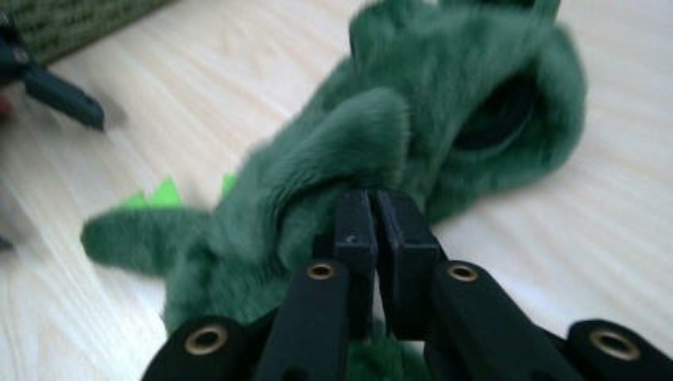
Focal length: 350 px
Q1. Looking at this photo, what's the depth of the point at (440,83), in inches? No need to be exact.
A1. around 4 inches

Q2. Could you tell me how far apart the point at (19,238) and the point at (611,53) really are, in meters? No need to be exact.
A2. around 0.36 meters

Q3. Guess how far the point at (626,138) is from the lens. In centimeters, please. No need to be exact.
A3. around 18 centimeters

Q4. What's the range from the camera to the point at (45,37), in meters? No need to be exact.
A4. around 0.24 meters

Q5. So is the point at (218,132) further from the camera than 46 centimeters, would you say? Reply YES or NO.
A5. NO

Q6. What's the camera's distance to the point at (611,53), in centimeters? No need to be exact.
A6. around 22 centimeters

